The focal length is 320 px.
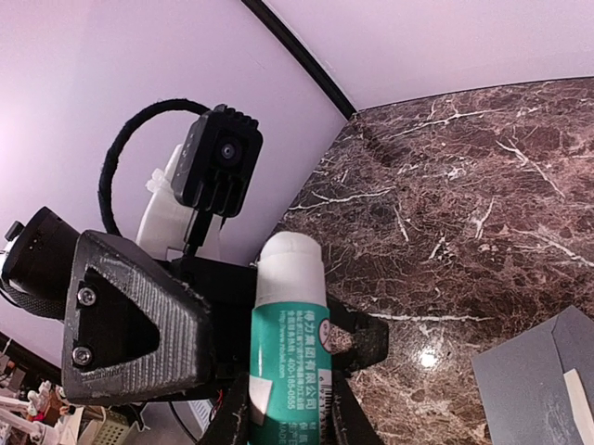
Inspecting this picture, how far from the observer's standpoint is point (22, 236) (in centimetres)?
14.3

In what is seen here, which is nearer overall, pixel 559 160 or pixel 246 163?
pixel 246 163

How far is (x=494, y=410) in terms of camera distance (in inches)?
9.03

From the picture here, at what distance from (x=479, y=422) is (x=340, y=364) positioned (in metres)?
0.248

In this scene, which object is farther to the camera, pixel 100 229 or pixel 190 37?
pixel 190 37

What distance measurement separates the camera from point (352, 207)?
600 mm

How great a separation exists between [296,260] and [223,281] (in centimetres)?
7.1

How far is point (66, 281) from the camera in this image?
15.9 cm

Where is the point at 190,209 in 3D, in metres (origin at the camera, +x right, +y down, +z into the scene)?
(-0.052, -0.007, 0.165)

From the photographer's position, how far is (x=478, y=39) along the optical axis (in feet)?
1.550

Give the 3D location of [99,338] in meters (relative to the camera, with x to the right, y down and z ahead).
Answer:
(-0.066, 0.040, 0.093)

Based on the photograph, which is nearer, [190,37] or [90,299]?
[90,299]

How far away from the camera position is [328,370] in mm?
78

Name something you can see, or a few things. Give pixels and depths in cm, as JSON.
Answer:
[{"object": "dark marble table", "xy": [483, 186], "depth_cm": 40.8}, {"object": "green glue stick", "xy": [289, 345], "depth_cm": 7.8}]

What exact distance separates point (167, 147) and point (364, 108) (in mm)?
562

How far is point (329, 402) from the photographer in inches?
2.85

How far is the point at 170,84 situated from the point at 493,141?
658mm

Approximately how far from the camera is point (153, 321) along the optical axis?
6.9cm
